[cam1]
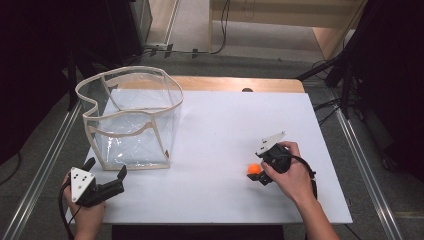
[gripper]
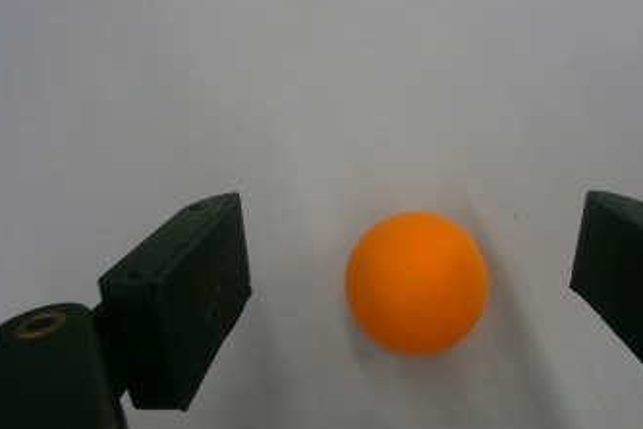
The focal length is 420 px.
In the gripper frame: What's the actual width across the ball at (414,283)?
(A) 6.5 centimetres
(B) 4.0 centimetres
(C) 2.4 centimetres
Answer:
(B)
